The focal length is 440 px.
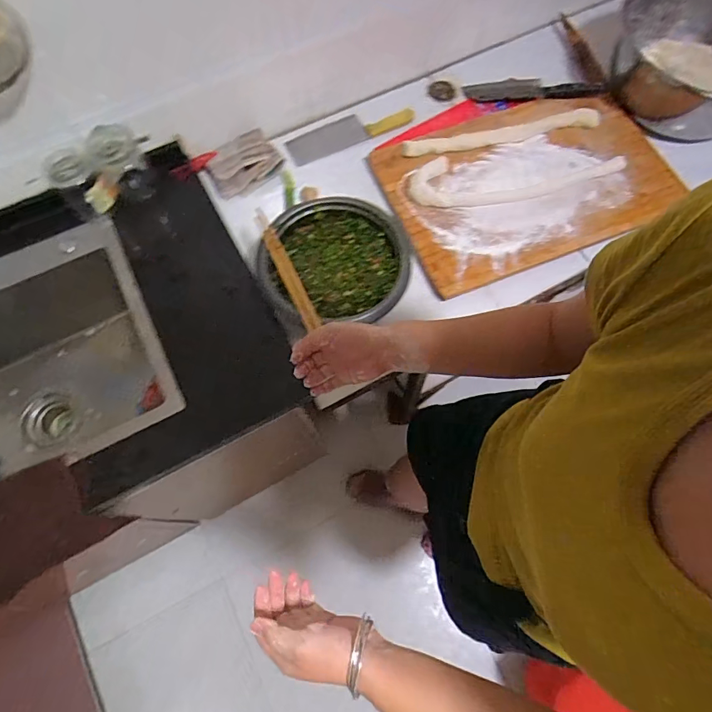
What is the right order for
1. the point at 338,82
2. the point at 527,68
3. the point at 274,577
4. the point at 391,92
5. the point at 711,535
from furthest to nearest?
the point at 527,68
the point at 391,92
the point at 338,82
the point at 274,577
the point at 711,535

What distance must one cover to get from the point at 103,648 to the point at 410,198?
1.40 metres

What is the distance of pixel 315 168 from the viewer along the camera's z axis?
36.94 inches

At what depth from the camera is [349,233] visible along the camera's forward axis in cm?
77.9

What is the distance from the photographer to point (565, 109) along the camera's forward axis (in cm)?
93.0

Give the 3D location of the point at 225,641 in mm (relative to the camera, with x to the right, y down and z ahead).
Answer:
(-386, 844, 1291)

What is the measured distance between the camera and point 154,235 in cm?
90.0

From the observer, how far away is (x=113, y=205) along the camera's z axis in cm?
84.2

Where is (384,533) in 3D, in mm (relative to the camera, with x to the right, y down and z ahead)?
(89, 564, 1386)

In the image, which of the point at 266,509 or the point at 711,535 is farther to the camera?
the point at 266,509

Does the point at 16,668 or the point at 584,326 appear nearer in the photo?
the point at 584,326

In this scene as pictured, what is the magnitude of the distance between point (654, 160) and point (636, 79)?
0.17m

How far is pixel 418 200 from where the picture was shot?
86.8cm

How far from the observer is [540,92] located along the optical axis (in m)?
0.96

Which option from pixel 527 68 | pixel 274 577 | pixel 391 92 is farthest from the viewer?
pixel 527 68

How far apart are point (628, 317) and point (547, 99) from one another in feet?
2.87

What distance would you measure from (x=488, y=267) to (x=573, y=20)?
0.77 meters

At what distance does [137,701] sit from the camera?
1.18 m

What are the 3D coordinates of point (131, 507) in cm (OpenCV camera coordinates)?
(-46.2, 31.2, 89.9)

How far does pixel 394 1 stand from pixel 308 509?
50.45 inches

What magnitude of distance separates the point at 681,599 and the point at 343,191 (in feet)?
2.97

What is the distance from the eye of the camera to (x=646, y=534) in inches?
9.87

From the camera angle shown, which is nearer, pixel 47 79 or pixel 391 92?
pixel 47 79
